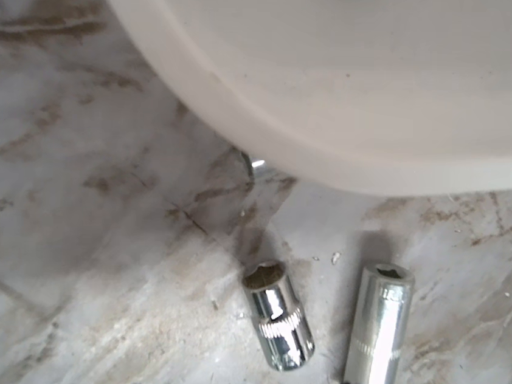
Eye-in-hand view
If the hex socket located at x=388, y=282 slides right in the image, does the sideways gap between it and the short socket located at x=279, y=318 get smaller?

no

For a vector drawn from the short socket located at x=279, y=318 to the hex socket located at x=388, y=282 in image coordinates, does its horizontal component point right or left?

right

